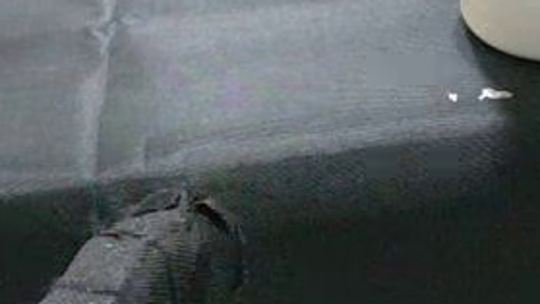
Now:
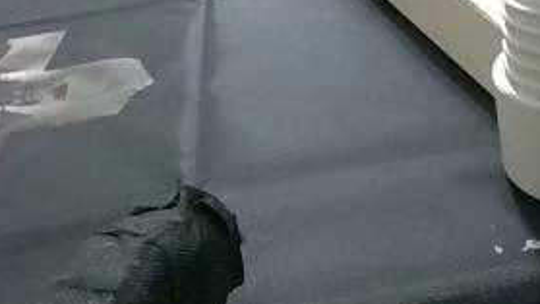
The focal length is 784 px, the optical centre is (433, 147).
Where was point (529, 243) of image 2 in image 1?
[485, 92]
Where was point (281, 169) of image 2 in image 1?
[214, 2]
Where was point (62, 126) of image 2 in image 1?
out of view
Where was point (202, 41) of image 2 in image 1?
out of view
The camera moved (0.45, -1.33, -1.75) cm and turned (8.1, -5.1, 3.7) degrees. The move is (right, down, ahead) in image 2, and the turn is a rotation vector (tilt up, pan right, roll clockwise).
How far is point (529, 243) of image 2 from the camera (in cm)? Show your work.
In image 1: (485, 92)
Lens distortion: small
Corrected for the turn = (485, 92) rotated by (-8.1, 5.1, -3.7) degrees = (556, 197)
Shift in y = 197 − 243 = -46 px
Pixels from centre = 197 − 147 = 50 px
Depth = (focal length × move down − pixels from centre × move ahead) ÷ shift = (784 × (-1.33) − 50 × (-1.75)) ÷ (-46) = (-1042.72 − (-87.5)) ÷ (-46) = -955.22 ÷ (-46) = 20.8 cm
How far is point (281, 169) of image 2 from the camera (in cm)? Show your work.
In image 1: (214, 2)
Lens distortion: small
Corrected for the turn = (214, 2) rotated by (-8.1, 5.1, -3.7) degrees = (285, 128)
Shift in y = 128 − 169 = -41 px
Pixels from centre = 128 − 147 = -19 px
Depth = (focal length × move down − pixels from centre × move ahead) ÷ shift = (784 × (-1.33) − (-19) × (-1.75)) ÷ (-41) = (-1042.72 − 33.25) ÷ (-41) = -1075.97 ÷ (-41) = 26.2 cm
